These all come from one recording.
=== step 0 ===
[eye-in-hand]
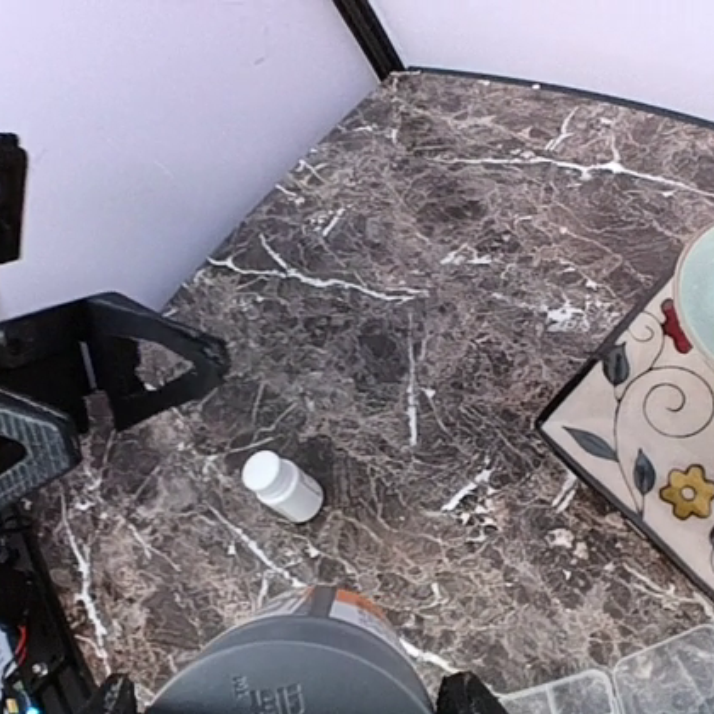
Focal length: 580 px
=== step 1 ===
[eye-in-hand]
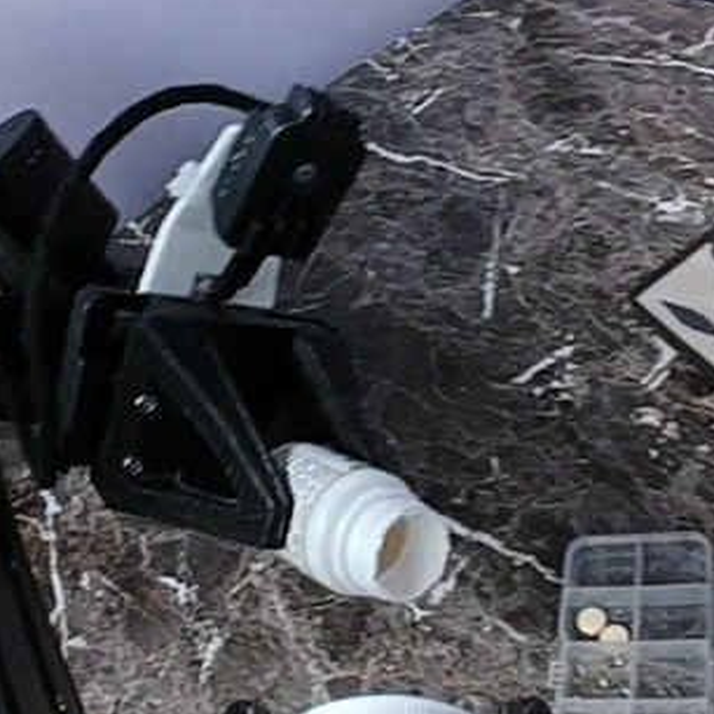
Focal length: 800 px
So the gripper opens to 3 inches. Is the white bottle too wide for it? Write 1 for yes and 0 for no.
0
